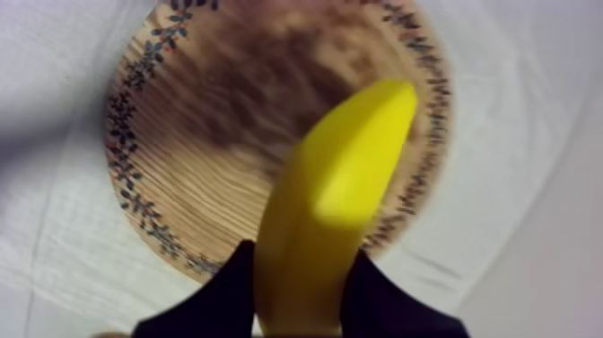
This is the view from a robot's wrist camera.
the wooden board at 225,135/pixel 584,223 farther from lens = pixel 584,223
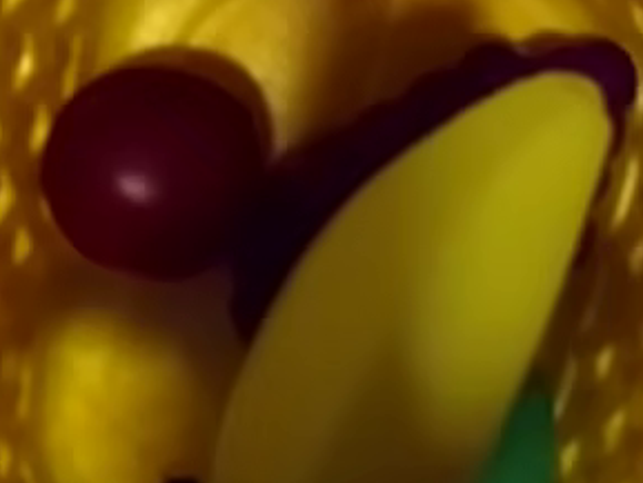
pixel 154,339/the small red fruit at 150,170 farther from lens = pixel 154,339
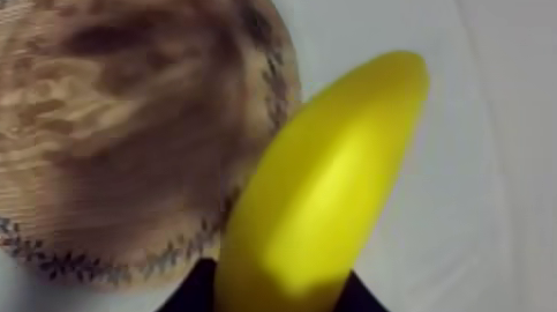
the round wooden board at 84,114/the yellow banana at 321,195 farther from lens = round wooden board
